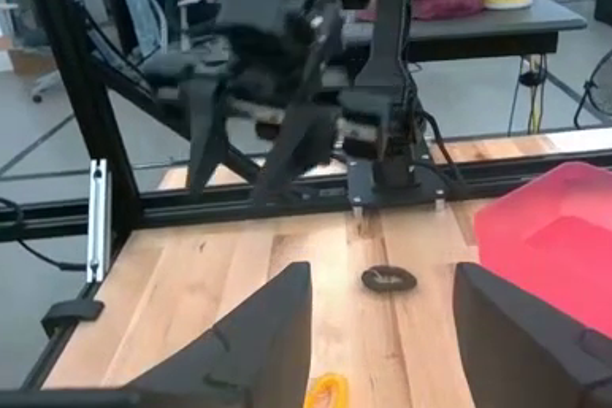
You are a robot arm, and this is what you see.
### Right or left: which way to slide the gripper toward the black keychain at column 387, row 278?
From what I can see, right.

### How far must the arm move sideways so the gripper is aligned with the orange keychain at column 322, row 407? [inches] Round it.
1 in to the left or so.

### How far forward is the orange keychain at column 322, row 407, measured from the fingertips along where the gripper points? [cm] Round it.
That'd be 24 cm.

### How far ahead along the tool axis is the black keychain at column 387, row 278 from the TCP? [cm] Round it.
Estimated 39 cm.

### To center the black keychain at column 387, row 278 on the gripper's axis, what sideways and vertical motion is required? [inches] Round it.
Shift 2 in to the right and 9 in down.

